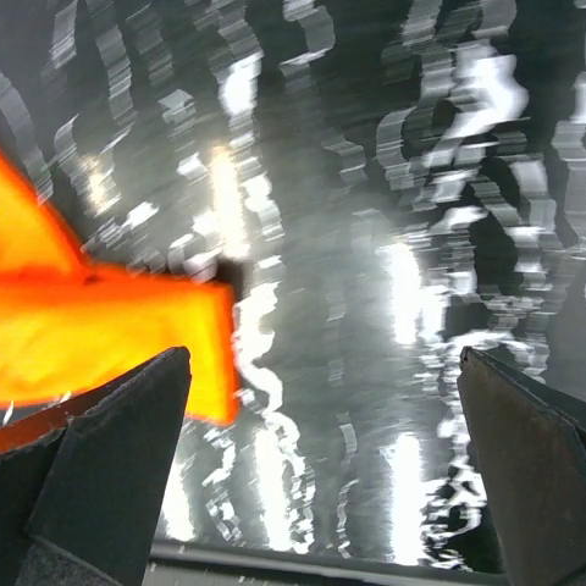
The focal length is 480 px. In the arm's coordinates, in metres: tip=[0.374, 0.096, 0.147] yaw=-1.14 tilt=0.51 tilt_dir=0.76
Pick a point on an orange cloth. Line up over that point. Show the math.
Orange cloth: at (34, 324)
Spot straight below the gripper: (365, 242)
Offset right in the picture: about -0.198 m
Offset up in the picture: about -0.049 m
Picture right, in the arm's axes = (cos(yaw), sin(yaw)) = (cos(-1.14), sin(-1.14)) = (0.418, -0.909)
Picture up, in the arm's axes = (-sin(yaw), cos(yaw)) = (0.909, 0.418)
Move = offset right * picture right + offset up * picture up = -0.198 * (0.418, -0.909) + (-0.049) * (0.909, 0.418) = (-0.127, 0.160) m
Target = tip + move = (0.374, 0.096) + (-0.127, 0.160) = (0.247, 0.256) m
Length of the move = sqrt((-0.127)^2 + 0.160^2) = 0.204 m
Lined up already (within 0.02 m)? 0.204 >= 0.02, so no
